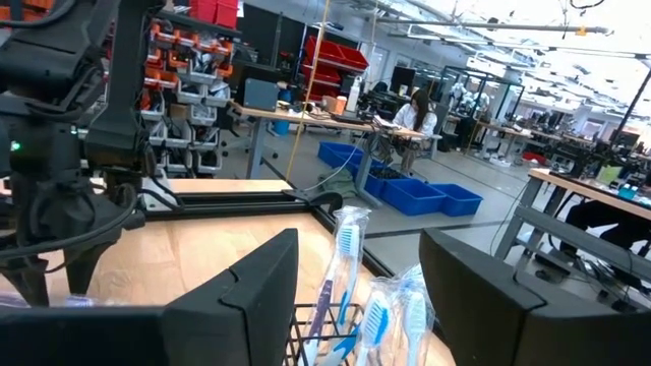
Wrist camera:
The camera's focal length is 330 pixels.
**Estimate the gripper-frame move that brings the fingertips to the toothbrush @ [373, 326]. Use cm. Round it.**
To bring the fingertips to the toothbrush @ [373, 326], the gripper must move 2 cm to the right, 10 cm down and 6 cm forward.

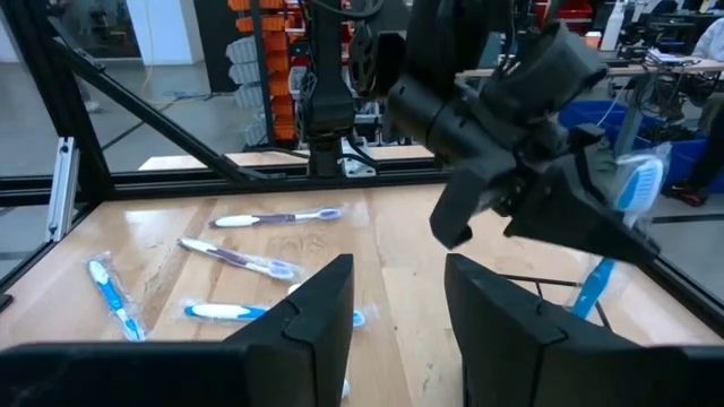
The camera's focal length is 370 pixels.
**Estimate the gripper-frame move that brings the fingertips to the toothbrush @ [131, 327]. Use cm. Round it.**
To bring the fingertips to the toothbrush @ [131, 327], the gripper must move 23 cm to the left, 17 cm down and 18 cm forward.

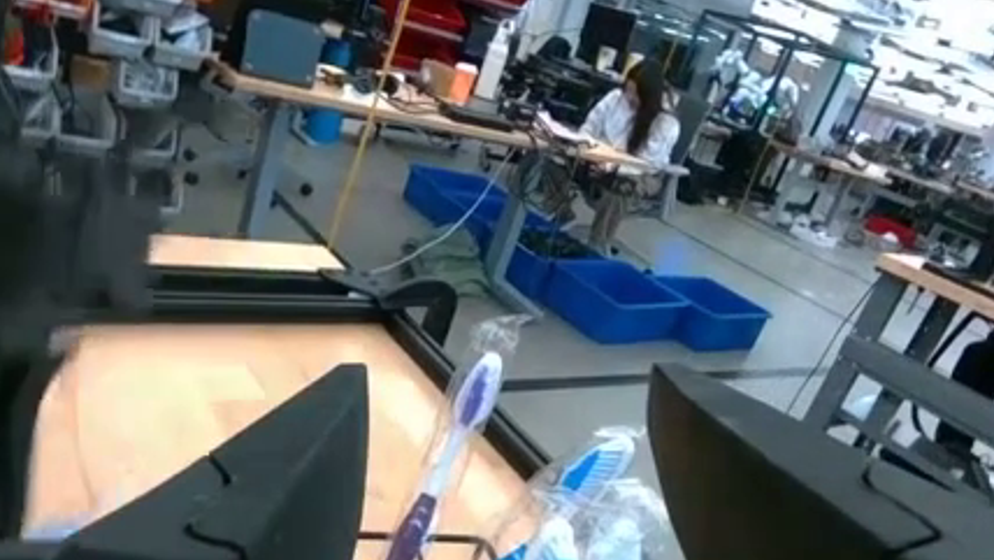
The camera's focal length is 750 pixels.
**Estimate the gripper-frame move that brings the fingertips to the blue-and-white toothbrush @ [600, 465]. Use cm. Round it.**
To bring the fingertips to the blue-and-white toothbrush @ [600, 465], the gripper must move 5 cm to the right, 11 cm down and 13 cm forward.

